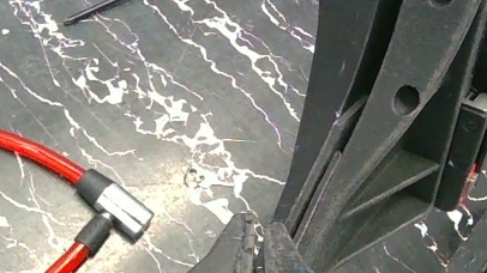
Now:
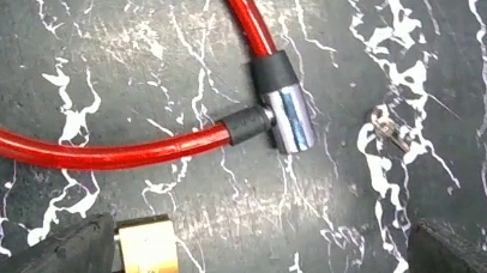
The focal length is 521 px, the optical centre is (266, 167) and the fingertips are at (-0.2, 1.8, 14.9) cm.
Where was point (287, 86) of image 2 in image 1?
[106, 188]
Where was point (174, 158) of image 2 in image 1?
out of view
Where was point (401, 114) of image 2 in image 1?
[211, 163]
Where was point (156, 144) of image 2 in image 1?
out of view
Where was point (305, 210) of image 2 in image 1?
[182, 268]
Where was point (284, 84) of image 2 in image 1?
[103, 188]
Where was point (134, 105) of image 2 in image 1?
[5, 268]
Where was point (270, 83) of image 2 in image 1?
[94, 194]
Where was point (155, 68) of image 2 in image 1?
[7, 234]
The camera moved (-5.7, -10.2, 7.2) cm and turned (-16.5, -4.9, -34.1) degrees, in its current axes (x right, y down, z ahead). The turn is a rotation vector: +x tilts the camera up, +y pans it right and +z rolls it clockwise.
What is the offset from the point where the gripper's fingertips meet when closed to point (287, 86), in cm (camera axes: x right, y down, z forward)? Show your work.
In image 1: (106, 188)
Lens distortion: small
With the camera's turn undone = (106, 188) rotated by (16.5, 4.9, 34.1) degrees = (205, -40)
Disparity in y = -40 - 86 = -126 px
Pixels from centre = -40 - 167 = -207 px
Depth = (focal length · move down - pixels from centre · move ahead) / disparity = (521 · (-10.2) - (-207) · 7.2) / (-126) = (-5314.2 - (-1490.4)) / (-126) = -3823.8 / (-126) = 30.3 cm
Right of the camera = (x - centre x) · depth / focal length = (287 - 266) · 30.3 / 521 = 1.2 cm
Down from the camera = (y - centre y) · depth / focal length = (86 - 167) · 30.3 / 521 = -4.7 cm
Offset = (right, down, depth) - fingertips = (1.2, -4.7, 30.3) - (-0.2, 1.8, 14.9) = (1.4, -6.5, 15.4) cm
Is that point where the fingertips would close? no
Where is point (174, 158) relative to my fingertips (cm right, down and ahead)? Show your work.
In image 1: out of view, so can't triangulate
Depth by eye ≈ 29.9 cm
Right of the camera = (x - centre x) · depth / focal length = (174 - 266) · 29.9 / 521 = -5.3 cm
Down from the camera = (y - centre y) · depth / focal length = (158 - 167) · 29.9 / 521 = -0.5 cm
Offset = (right, down, depth) - fingertips = (-5.3, -0.5, 29.9) - (-0.2, 1.8, 14.9) = (-5.1, -2.3, 15.0) cm
Is that point where the fingertips would close? no
